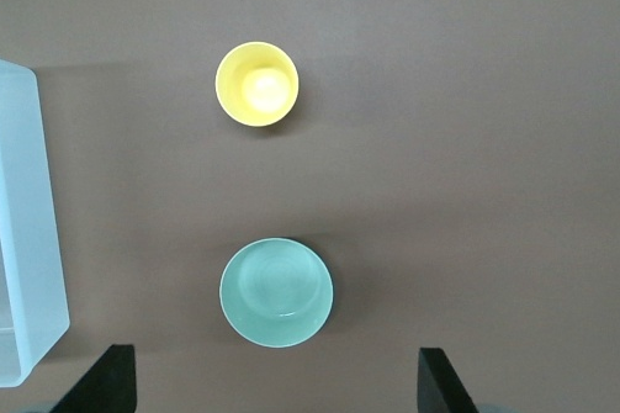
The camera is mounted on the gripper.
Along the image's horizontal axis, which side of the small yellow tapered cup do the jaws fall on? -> Right.
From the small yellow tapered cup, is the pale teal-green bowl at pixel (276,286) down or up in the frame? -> Down.
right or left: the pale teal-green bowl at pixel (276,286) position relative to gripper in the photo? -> Left.
